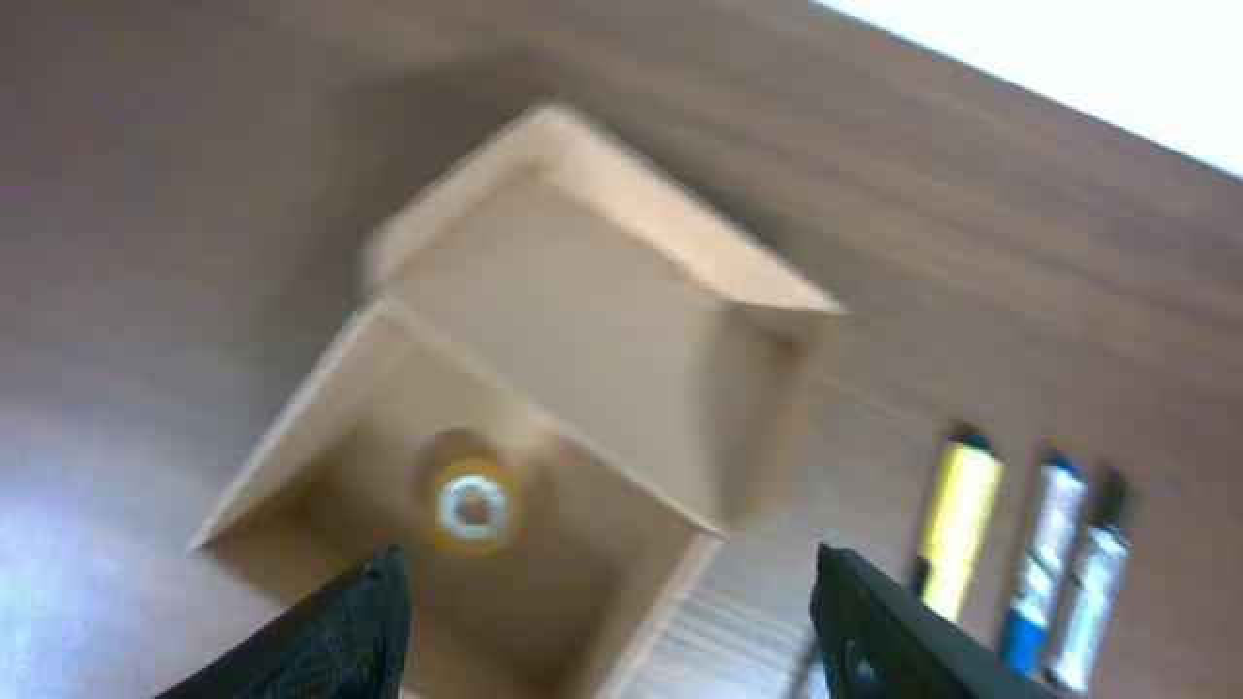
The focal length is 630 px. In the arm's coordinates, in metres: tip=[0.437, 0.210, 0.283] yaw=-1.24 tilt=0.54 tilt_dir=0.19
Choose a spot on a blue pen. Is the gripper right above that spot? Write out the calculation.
Blue pen: pixel (1063, 488)
Spot straight below the gripper: (577, 452)
Error right in the picture ≈ 0.306 m
Error up in the picture ≈ -0.020 m
Picture right, in the arm's axes = (cos(yaw), sin(yaw)) = (cos(-1.24), sin(-1.24)) = (0.325, -0.946)
Picture up, in the arm's axes = (-sin(yaw), cos(yaw)) = (0.946, 0.325)
Move = error right * picture right + error up * picture up = 0.306 * (0.325, -0.946) + (-0.020) * (0.946, 0.325) = (0.081, -0.296) m
Target = tip + move = (0.437, 0.210) + (0.081, -0.296) = (0.518, -0.086) m
Distance to move = sqrt(0.081^2 + (-0.296)^2) = 0.307 m
Lined up (within 0.02 m)? 0.307 >= 0.02, so no
